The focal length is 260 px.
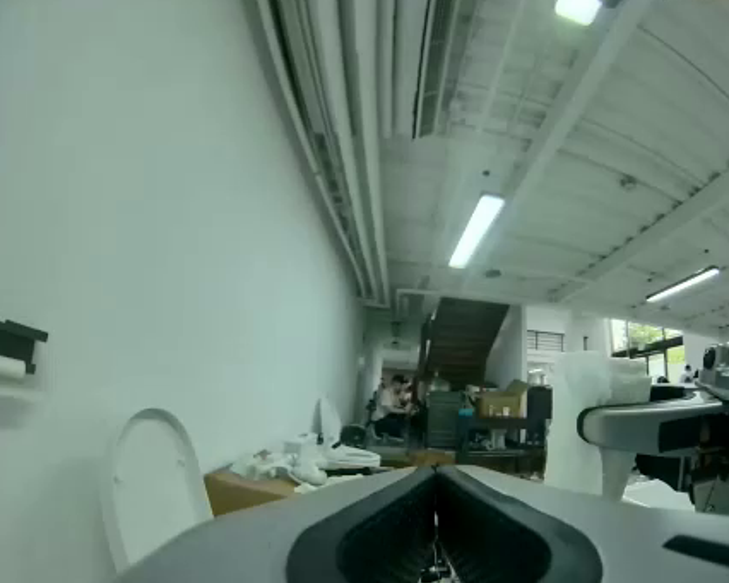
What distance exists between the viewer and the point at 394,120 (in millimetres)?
1564

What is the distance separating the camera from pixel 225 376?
1.21 m

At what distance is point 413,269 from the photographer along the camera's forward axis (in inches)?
153.58

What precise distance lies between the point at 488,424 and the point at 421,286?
7.624 ft

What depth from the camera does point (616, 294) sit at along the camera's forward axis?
3.19 m

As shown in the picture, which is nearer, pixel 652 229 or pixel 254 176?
pixel 254 176

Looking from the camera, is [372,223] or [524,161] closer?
[524,161]

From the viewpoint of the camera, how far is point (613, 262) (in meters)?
2.40

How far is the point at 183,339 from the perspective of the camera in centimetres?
96.3

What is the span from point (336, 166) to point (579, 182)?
2.06m

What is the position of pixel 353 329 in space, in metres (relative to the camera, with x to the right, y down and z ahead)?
(-0.189, 0.602, 4.200)

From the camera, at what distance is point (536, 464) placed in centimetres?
264.1

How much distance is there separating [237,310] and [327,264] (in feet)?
4.88

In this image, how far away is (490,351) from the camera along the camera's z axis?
439.8 cm

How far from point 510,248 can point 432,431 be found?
2747 millimetres

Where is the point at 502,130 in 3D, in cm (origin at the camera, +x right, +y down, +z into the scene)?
(94.1, -123.9, 163.2)

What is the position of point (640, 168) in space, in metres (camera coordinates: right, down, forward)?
(2.166, -1.173, 1.338)

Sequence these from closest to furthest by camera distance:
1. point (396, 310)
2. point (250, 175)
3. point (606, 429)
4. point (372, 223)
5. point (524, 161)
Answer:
point (606, 429), point (250, 175), point (524, 161), point (372, 223), point (396, 310)

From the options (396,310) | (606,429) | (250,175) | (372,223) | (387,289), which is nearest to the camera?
(606,429)

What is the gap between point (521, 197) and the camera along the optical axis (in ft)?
6.35

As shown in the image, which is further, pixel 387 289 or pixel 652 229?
pixel 387 289

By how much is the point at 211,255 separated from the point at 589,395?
1313 mm

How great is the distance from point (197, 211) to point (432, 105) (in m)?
1.38
